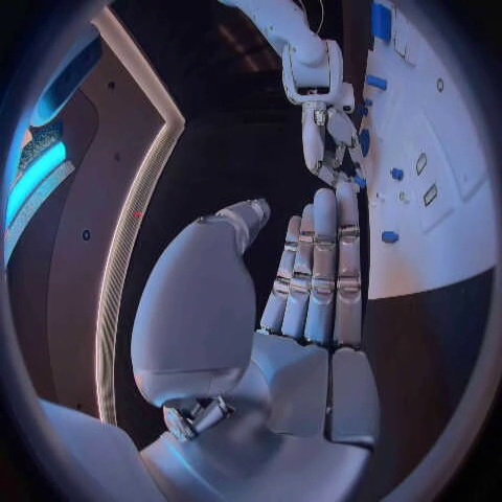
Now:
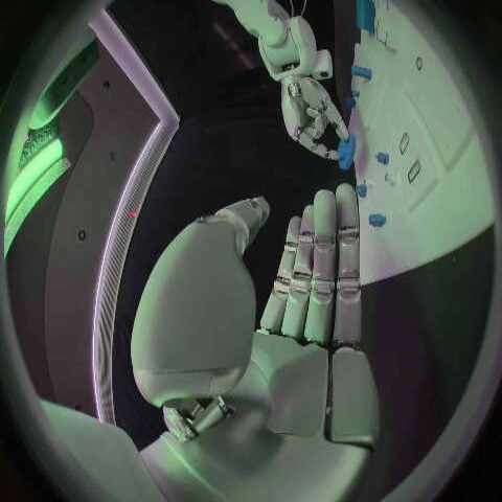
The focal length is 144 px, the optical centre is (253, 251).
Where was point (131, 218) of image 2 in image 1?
[136, 218]
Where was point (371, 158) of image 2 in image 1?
[384, 171]
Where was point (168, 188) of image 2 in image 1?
[173, 190]
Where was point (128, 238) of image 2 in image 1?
[132, 239]
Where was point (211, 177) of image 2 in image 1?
[217, 180]
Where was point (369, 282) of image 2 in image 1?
[379, 298]
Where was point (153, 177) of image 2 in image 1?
[158, 178]
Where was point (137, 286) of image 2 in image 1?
[141, 287]
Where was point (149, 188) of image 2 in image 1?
[153, 190]
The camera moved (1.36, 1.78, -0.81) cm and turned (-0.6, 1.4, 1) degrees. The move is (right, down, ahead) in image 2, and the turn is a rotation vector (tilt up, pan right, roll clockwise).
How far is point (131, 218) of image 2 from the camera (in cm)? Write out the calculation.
In image 1: (136, 218)
Lens distortion: too large to triangulate
Depth ≈ 112.0 cm
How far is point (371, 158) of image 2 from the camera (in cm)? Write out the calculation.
In image 1: (384, 171)
Lens distortion: too large to triangulate
Depth ≈ 21.1 cm
